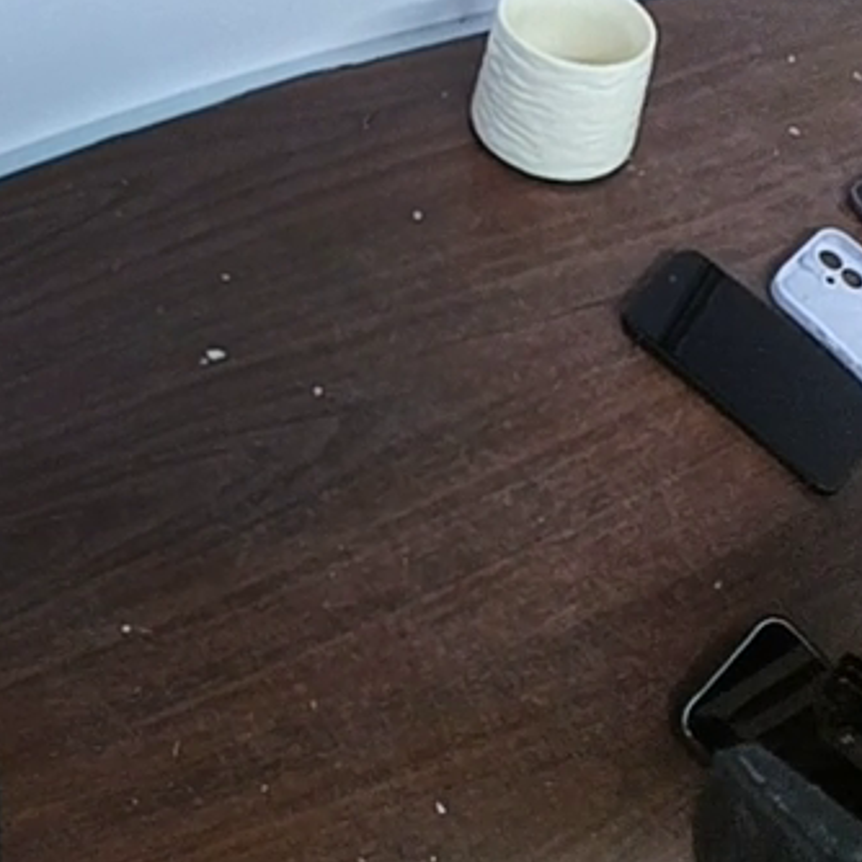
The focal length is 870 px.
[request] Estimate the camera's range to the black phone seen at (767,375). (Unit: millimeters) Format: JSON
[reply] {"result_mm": 417}
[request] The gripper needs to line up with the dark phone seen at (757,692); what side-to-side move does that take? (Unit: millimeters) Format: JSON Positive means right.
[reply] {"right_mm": 178}
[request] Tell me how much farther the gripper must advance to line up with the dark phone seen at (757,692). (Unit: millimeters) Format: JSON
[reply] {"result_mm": 179}
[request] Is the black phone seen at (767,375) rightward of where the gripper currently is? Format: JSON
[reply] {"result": true}
